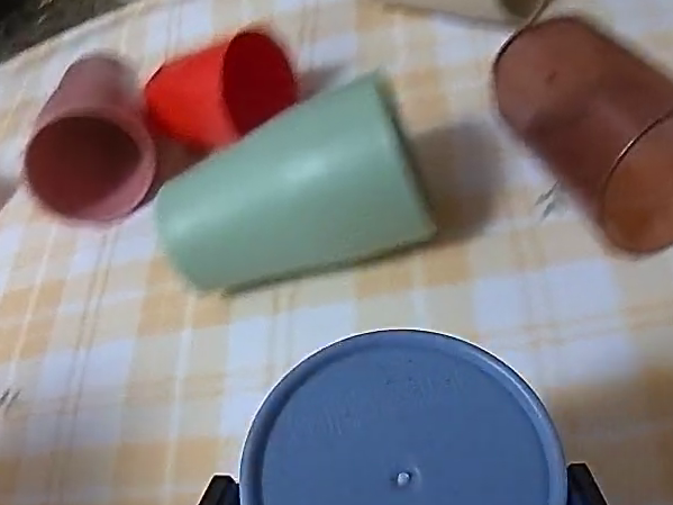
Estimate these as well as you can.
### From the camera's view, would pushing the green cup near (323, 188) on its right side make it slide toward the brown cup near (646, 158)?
no

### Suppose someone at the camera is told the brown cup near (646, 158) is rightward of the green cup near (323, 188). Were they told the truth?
yes

